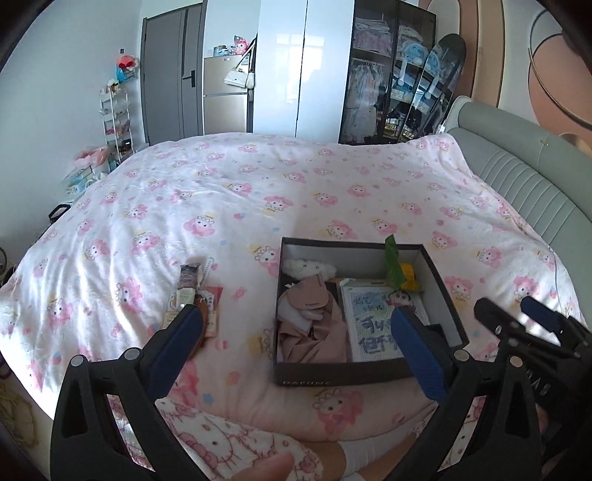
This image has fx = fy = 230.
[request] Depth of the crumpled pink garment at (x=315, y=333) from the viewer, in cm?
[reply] about 33.6 cm
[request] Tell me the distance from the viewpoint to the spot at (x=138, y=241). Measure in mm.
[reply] about 484 mm
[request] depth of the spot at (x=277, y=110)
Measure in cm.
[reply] about 172.1 cm
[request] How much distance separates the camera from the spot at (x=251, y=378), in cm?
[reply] about 30.7 cm
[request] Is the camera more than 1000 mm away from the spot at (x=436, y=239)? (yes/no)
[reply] no
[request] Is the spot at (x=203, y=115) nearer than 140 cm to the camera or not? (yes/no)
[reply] no
